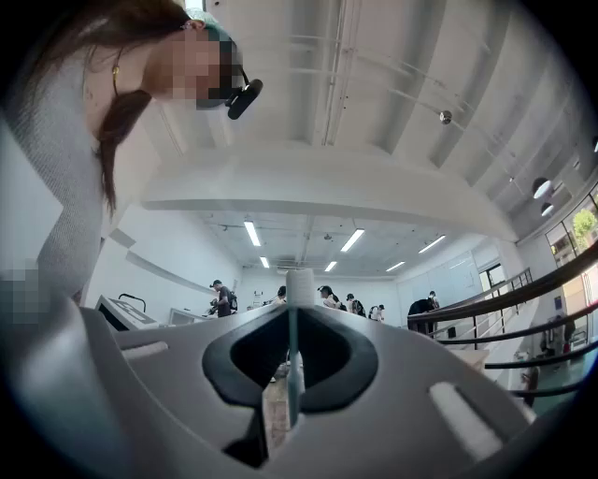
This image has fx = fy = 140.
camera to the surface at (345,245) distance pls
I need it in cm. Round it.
348 centimetres.
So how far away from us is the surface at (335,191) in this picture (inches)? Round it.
57 inches.
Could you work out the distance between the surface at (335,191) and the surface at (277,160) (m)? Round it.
0.82 metres.
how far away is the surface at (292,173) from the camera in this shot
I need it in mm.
1514 millimetres.
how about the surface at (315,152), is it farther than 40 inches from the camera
Yes.
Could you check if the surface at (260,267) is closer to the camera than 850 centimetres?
Yes.
